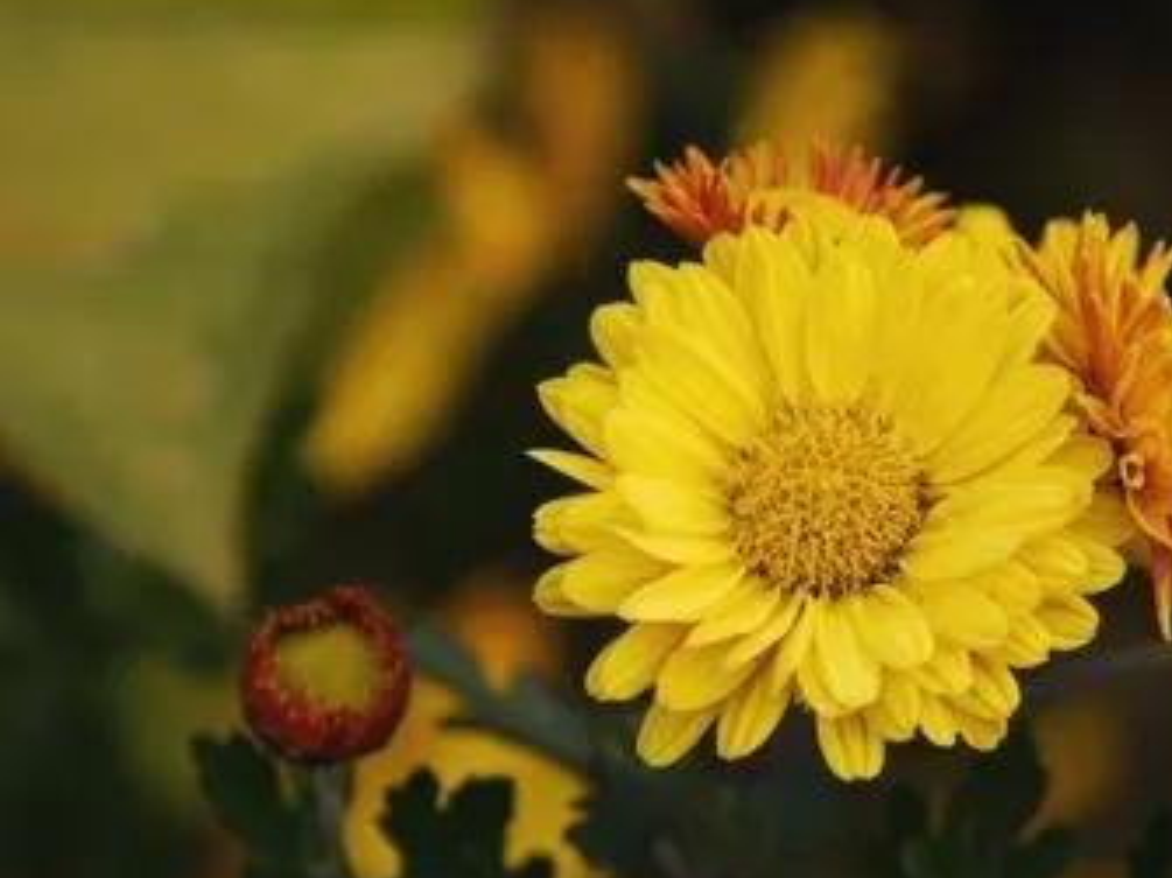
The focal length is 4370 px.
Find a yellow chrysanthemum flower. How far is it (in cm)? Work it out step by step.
Location: (823, 491)
Opposite edges: (537, 519), (1103, 470)
Size in the image = sqrt((1103 - 537)^2 + (519 - 470)^2) = 568 px
True size: about 4.2 cm
Depth = focal length * true size / size in the image = 4370 * 4.2 / 568 = 32.3 cm
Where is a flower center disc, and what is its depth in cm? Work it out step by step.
Location: (823, 501)
Opposite edges: (743, 561), (900, 442)
Size in the image = sqrt((900 - 743)^2 + (561 - 442)^2) = 197 px
True size: about 1.5 cm
Depth = focal length * true size / size in the image = 4370 * 1.5 / 197 = 33.3 cm
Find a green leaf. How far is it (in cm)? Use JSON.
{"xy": [467, 872], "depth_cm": 36.0}
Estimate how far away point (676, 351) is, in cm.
32.2
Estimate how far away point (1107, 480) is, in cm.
32.5
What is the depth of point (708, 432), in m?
0.327
